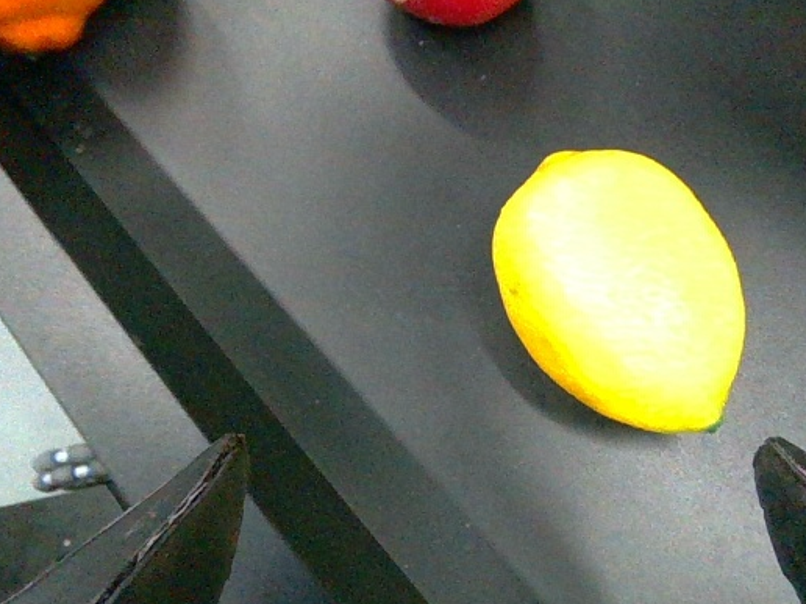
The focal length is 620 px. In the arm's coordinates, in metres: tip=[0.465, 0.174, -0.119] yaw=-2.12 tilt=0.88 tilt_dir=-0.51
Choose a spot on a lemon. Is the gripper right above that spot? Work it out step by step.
Lemon: pixel (617, 273)
Where the gripper would land: (481, 504)
Error right in the picture ≈ 0.033 m
Error up in the picture ≈ 0.051 m
Picture right, in the arm's axes = (cos(yaw), sin(yaw)) = (cos(-2.12), sin(-2.12)) = (-0.522, -0.853)
Picture up, in the arm's axes = (-sin(yaw), cos(yaw)) = (0.853, -0.522)
Move = error right × picture right + error up × picture up = 0.033 × (-0.522, -0.853) + 0.051 × (0.853, -0.522) = (0.026, -0.055) m
Goal = tip + move = (0.465, 0.174) + (0.026, -0.055) = (0.491, 0.119) m
Length of the move = √(0.026² + (-0.055)²) = 0.061 m
Lined up (within 0.02 m)? 0.061 ≥ 0.02, so no
